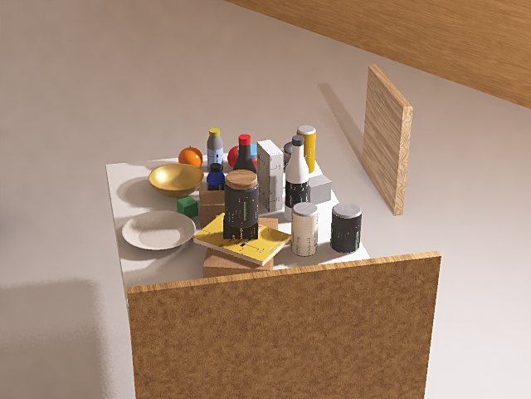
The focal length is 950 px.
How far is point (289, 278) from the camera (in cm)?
185.1
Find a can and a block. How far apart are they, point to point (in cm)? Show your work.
Can: pixel (304, 229), depth ≈ 230.9 cm
Block: pixel (319, 189), depth ≈ 255.2 cm
Difference across the image ≈ 10.8 cm
Depth difference = 255.2 - 230.9 = 24.3 cm
Straight-line distance = sqrt(difference across the image^2 + depth difference^2) = sqrt(10.8^2 + 24.3^2) = 26.6 cm
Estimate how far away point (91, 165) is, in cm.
439.4
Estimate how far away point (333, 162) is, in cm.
443.3
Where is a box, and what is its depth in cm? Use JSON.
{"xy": [211, 205], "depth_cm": 243.7}
